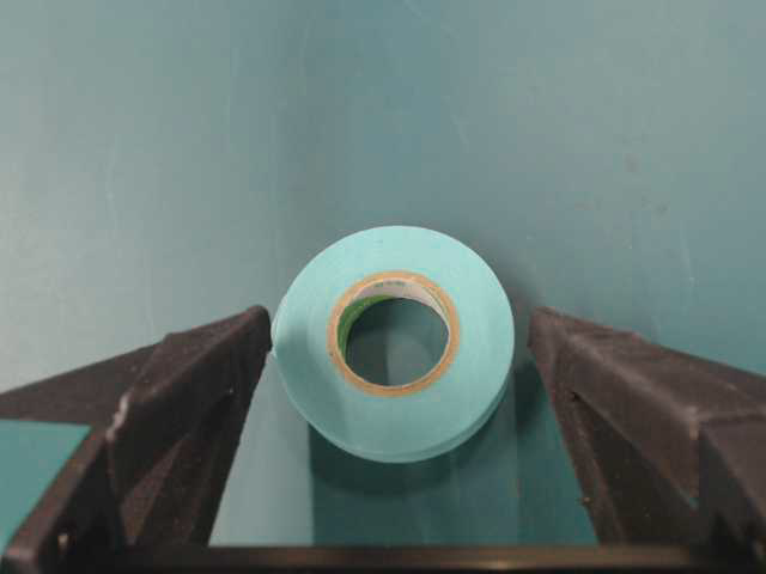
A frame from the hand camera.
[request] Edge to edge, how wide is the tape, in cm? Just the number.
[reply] 5.3
